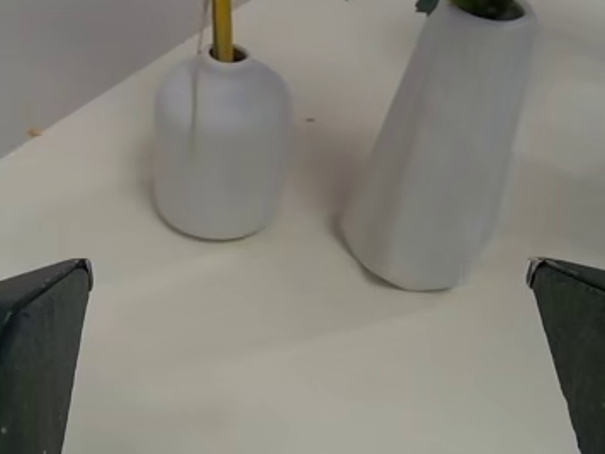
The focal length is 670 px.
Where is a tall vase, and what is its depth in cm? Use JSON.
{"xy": [420, 216], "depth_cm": 31.6}
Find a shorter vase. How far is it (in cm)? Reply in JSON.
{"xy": [223, 121], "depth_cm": 31.3}
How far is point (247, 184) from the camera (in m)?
0.338
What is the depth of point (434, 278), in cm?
33.7
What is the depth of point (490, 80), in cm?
27.6
